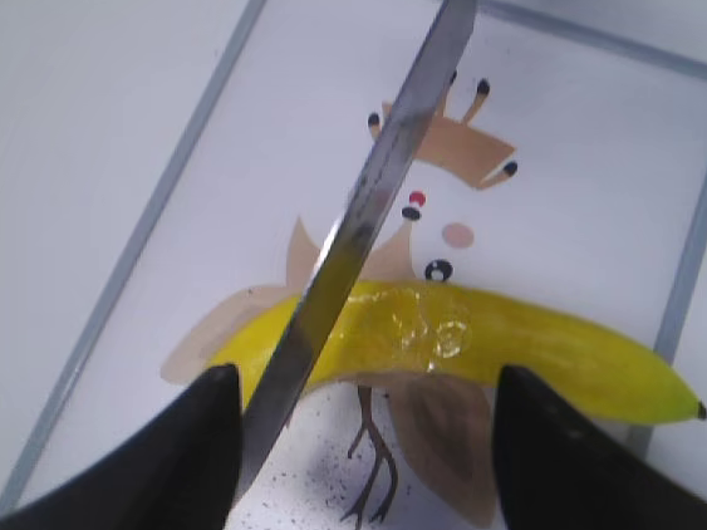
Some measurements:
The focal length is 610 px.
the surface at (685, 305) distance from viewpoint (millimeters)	245
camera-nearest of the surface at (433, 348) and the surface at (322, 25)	surface at (433, 348)
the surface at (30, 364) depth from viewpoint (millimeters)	268
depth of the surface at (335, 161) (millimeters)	269
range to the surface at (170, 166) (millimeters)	276
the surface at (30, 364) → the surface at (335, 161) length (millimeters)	157
